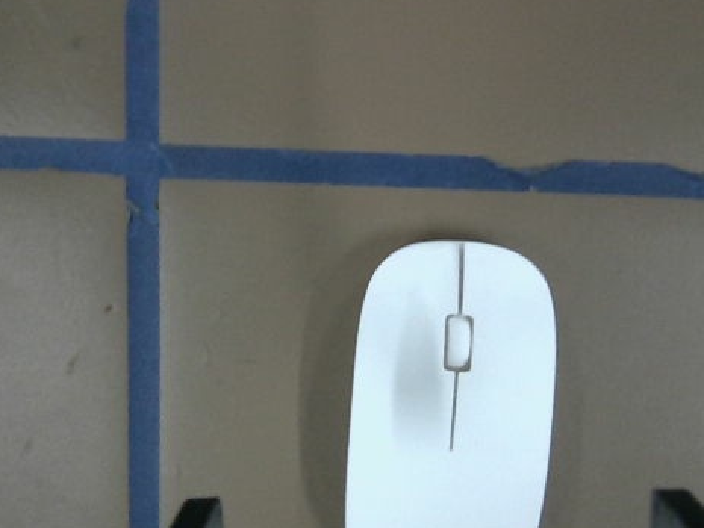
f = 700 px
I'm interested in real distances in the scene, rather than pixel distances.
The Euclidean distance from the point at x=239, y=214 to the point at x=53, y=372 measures 7.7 cm.
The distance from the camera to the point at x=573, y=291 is 21.1 cm.
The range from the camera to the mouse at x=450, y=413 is 19.7 cm.
